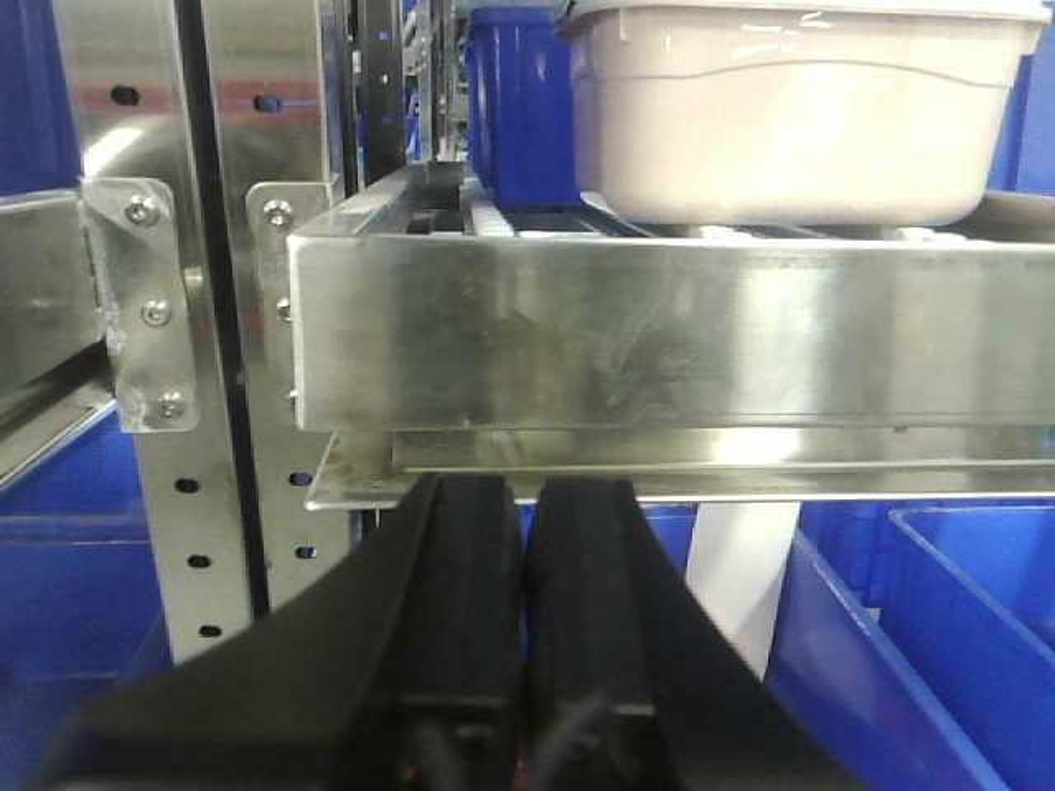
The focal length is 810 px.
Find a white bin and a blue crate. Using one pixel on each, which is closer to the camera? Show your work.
White bin: pixel (778, 111), depth ~ 50.5 cm
Blue crate: pixel (518, 65), depth ~ 70.8 cm
Compare the depths: 50.5 < 70.8
Answer: white bin
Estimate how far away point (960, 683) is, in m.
0.841
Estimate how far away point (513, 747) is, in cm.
7.0
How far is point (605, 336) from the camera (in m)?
0.284
